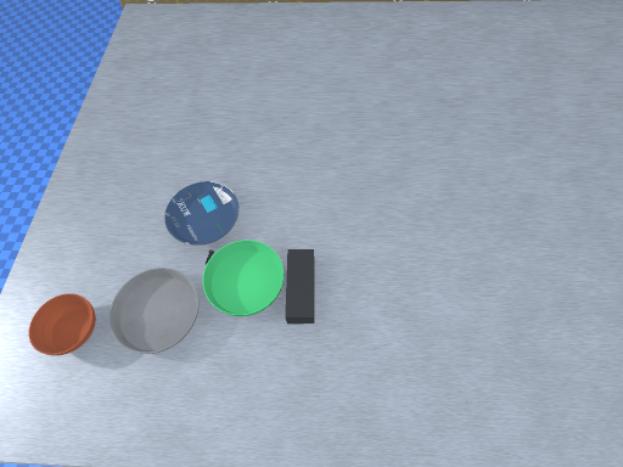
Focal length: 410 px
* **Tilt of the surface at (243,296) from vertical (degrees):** 90 degrees
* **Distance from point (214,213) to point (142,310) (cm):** 20 cm
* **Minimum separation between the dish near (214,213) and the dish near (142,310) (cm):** 5 cm
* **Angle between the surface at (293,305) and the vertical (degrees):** 90 degrees
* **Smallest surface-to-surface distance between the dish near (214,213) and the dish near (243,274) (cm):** 2 cm
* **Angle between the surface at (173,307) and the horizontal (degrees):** 0 degrees
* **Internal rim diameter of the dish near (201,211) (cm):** 13 cm
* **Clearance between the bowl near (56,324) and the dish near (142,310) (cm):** 2 cm
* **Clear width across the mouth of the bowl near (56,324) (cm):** 9 cm
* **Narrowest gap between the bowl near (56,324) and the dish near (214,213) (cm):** 16 cm
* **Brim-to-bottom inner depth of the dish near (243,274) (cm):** 2 cm
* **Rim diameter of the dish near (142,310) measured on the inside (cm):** 13 cm
